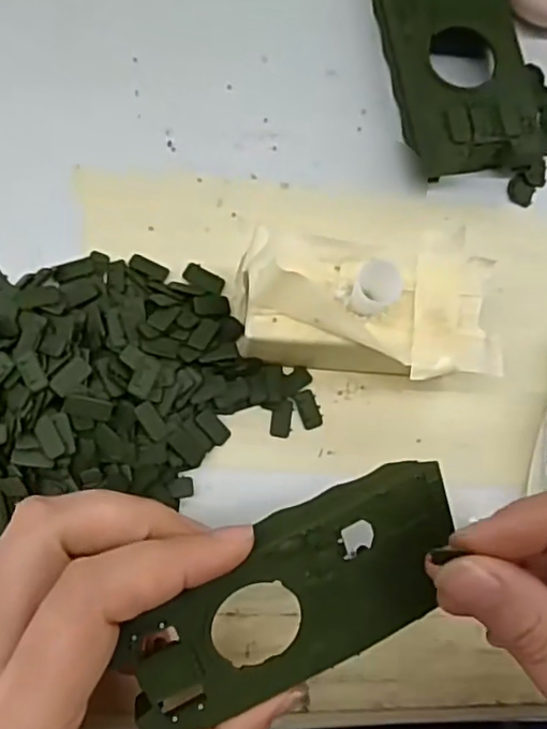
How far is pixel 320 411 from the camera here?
240mm

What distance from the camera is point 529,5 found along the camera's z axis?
0.924ft

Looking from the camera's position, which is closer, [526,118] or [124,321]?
[124,321]

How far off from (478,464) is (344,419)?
5.4 centimetres

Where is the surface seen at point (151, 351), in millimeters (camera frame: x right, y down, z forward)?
(-42, -4, 224)

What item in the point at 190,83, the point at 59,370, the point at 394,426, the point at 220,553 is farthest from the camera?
the point at 190,83

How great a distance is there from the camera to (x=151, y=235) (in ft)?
0.82

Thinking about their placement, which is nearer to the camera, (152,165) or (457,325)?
(457,325)

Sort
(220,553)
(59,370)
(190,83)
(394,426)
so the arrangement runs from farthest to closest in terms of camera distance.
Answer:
(190,83), (394,426), (59,370), (220,553)

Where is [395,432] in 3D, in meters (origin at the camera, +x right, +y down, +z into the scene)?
(0.045, 0.026, 0.242)

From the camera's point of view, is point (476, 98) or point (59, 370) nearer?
point (59, 370)

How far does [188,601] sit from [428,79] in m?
0.21

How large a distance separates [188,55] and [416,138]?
93 millimetres

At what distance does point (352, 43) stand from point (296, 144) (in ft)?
0.16

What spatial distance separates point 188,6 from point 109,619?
23.6 cm

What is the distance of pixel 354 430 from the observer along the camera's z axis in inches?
9.45

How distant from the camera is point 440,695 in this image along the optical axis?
0.719 ft

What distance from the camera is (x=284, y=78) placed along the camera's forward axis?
273mm

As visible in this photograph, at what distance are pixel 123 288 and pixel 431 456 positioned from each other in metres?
0.13

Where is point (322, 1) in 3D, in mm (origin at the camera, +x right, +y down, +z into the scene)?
(19, -140, 283)

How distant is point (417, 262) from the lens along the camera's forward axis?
0.734ft

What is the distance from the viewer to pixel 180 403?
0.740 feet

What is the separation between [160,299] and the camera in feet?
0.76
